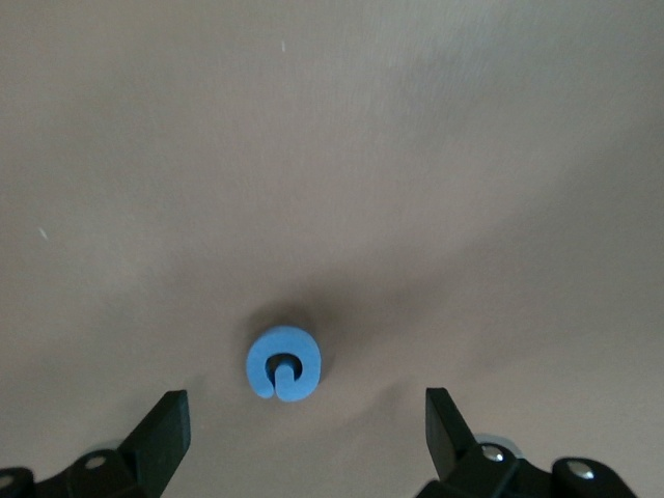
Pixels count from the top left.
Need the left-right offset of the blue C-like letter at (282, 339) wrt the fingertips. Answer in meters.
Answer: Left 0.011 m
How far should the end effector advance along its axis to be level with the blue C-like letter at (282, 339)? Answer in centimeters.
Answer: 0.5 cm
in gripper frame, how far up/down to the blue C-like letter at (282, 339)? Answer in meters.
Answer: Up 0.022 m
